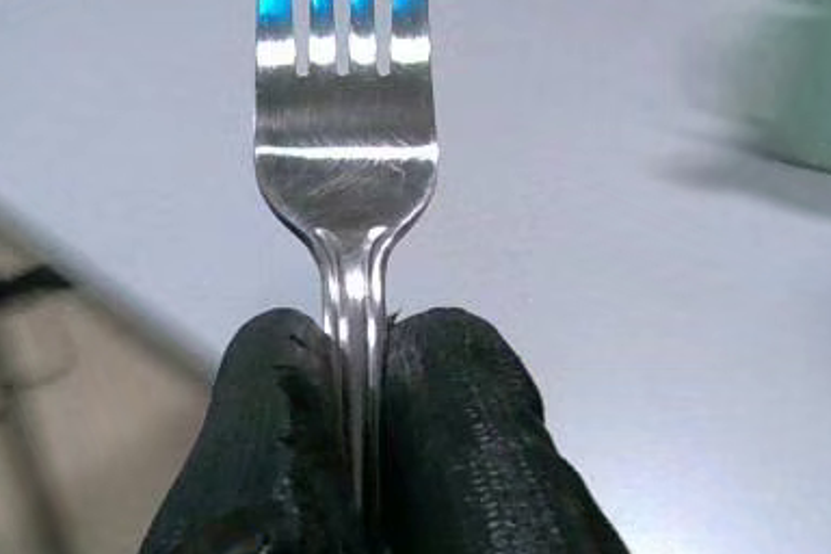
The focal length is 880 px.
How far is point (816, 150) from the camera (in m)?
0.38
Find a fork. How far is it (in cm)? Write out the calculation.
Pixel: (345, 128)
Edges: (256, 172), (436, 172)
Apparent size = 436 - 256 = 180 px
Real size ≈ 2.4 cm
Depth = focal length * real size / apparent size = 880 * 2.4 / 180 = 11.7 cm
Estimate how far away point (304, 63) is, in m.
0.12
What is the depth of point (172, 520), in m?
0.07
